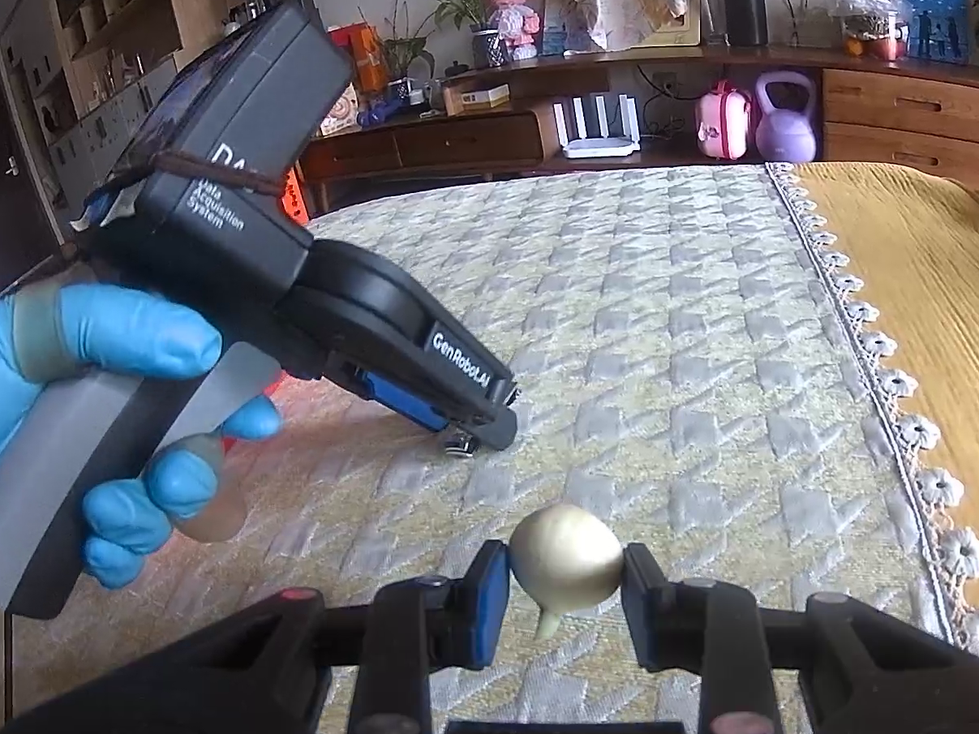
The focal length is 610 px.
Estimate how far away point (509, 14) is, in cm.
168.1
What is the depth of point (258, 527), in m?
0.255
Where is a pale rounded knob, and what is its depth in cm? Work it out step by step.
Pixel: (566, 561)
Opposite edges: (530, 513), (591, 607)
Span in pixels = sqrt((591 - 530)^2 + (607 - 513)^2) = 112 px
Physical span ≈ 2.6 cm
Distance = focal length * physical span / span in pixels = 610 * 2.6 / 112 = 14.2 cm
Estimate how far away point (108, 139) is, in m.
2.641
